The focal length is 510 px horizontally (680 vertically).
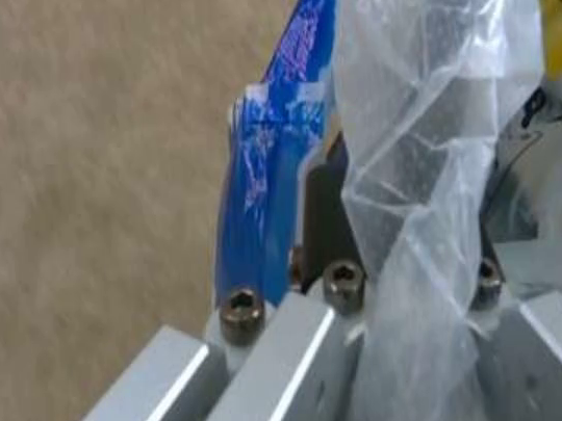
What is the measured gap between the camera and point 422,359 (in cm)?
9.3

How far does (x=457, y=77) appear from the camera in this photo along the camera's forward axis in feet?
0.30

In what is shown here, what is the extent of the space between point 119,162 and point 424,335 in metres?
0.35

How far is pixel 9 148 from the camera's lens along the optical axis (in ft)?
1.30

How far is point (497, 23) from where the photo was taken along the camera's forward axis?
0.290 ft

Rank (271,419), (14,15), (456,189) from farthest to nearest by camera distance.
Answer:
(14,15), (456,189), (271,419)

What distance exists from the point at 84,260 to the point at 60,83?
0.357 ft

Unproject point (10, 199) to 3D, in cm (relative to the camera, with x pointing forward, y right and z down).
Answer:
(39.1, -19.9, -0.7)

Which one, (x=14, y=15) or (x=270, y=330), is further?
(x=14, y=15)

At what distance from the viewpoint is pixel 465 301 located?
94 millimetres

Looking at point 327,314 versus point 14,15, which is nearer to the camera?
point 327,314

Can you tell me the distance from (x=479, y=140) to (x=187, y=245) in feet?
1.11

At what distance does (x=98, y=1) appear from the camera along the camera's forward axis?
0.43m

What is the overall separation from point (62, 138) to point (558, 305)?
39.1cm

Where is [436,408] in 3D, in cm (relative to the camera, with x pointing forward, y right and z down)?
(9.2, 2.9, 2.7)

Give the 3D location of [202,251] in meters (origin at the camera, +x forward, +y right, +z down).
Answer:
(0.412, -0.062, 0.023)

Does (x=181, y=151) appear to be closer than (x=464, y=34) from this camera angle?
No

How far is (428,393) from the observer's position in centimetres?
9.2

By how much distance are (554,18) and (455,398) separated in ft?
0.53

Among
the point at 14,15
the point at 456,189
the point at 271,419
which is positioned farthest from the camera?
the point at 14,15

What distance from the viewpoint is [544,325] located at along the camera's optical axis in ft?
0.27

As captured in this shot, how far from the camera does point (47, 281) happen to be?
0.39 metres

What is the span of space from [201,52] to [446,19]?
0.37 m
